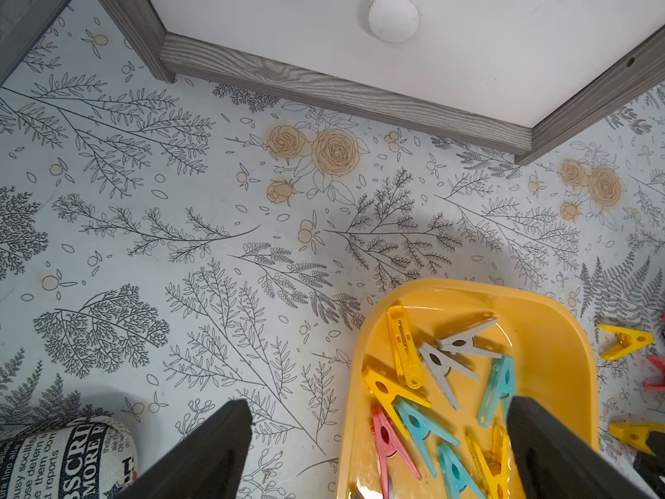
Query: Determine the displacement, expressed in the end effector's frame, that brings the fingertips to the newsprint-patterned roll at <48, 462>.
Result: Shift 6.7 in to the left, 2.7 in down and 0.9 in forward.
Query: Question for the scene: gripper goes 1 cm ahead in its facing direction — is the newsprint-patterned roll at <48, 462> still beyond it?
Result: yes
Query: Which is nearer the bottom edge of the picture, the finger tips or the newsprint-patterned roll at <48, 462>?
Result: The newsprint-patterned roll at <48, 462> is closer to the bottom edge than the finger tips.
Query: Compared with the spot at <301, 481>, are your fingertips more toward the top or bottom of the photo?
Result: The fingertips are closer to the top edge than the spot at <301, 481>.
